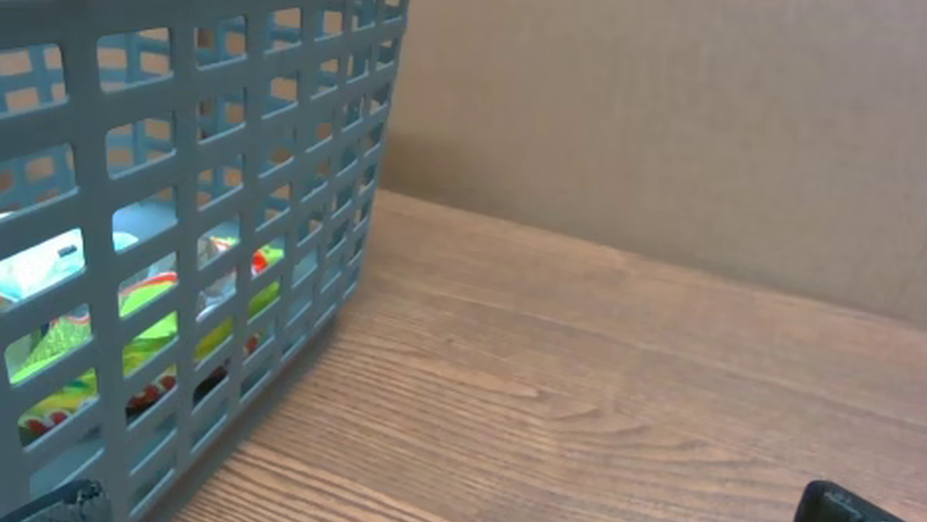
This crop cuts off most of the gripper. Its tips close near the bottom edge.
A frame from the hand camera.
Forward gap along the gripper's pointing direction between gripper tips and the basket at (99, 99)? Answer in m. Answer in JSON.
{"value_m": 0.115}

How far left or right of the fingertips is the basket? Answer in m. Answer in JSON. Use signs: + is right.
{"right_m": -0.097}

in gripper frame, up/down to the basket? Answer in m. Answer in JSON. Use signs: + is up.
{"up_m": 0.041}

